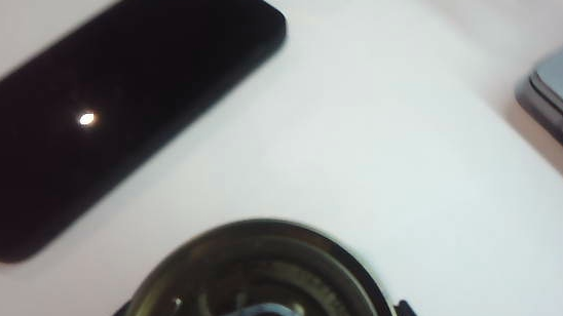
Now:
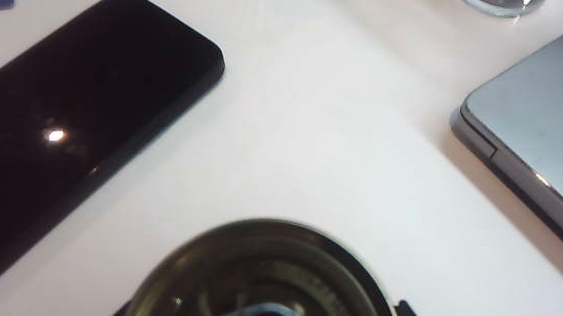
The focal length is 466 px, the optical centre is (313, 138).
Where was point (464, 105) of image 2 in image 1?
[534, 74]
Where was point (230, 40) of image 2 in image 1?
[293, 8]
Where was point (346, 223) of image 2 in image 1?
[411, 187]
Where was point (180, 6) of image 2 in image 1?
out of view
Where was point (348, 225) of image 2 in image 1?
[413, 189]
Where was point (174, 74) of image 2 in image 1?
[240, 38]
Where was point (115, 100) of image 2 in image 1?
[184, 61]
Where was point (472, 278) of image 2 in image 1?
[539, 246]
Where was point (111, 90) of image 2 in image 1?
[180, 52]
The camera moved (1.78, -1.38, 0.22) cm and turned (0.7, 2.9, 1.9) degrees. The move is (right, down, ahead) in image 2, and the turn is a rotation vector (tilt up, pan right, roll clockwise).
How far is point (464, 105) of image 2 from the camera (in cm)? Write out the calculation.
Same point in image 1: (534, 74)
Lens distortion: small
Corrected for the turn = (534, 74) rotated by (-0.7, -2.9, -1.9) degrees = (503, 74)
Disparity in x = 503 − 464 = 39 px
Pixels from centre = 503 − 313 = 190 px
Depth = (focal length × move right − pixels from centre × move ahead) / disparity = (466 × 1.78 − 190 × 0.22) / 39 = (829.48 − 41.8) / 39 = 787.68 / 39 = 20.2 cm
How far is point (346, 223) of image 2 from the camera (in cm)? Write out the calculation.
Same point in image 1: (411, 187)
Lens distortion: small
Corrected for the turn = (411, 187) rotated by (-0.7, -2.9, -1.9) degrees = (388, 189)
Disparity in x = 388 − 346 = 42 px
Pixels from centre = 388 − 313 = 75 px
Depth = (focal length × move right − pixels from centre × move ahead) / disparity = (466 × 1.78 − 75 × 0.22) / 42 = (829.48 − 16.5) / 42 = 812.98 / 42 = 19.4 cm
